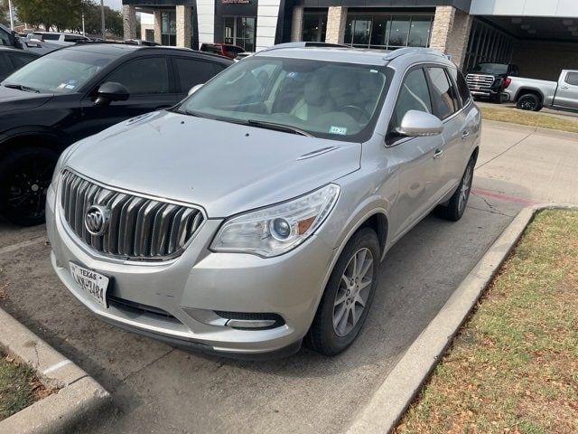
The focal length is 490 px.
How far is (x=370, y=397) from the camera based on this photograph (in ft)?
8.97

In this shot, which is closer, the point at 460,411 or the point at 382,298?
the point at 460,411

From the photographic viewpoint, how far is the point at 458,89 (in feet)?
17.3

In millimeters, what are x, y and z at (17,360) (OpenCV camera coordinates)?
(-1459, 769, 2650)

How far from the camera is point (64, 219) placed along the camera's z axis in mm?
2846

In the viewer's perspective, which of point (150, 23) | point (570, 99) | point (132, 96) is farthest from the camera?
point (150, 23)

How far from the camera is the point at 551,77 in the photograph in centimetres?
4325

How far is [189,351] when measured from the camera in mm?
2578

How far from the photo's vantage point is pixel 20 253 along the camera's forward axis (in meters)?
4.11

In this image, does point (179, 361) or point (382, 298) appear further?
point (382, 298)

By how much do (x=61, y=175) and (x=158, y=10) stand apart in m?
41.7

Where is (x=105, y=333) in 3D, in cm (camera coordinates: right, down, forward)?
(-116, 73, 312)

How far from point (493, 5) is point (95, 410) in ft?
97.6

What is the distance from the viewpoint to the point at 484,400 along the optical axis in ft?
8.84

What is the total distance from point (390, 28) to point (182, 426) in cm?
3104

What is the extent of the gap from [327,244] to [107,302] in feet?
3.90

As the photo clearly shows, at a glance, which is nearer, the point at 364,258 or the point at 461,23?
the point at 364,258

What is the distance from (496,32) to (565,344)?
38.3m

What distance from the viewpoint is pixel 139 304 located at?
2.54 meters

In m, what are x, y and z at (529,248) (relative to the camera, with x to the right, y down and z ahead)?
(2.40, 0.31, 4.92)

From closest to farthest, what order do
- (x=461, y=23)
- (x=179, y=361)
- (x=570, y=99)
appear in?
1. (x=179, y=361)
2. (x=570, y=99)
3. (x=461, y=23)

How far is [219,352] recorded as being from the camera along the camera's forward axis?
2490 millimetres

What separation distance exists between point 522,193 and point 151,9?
40163 millimetres
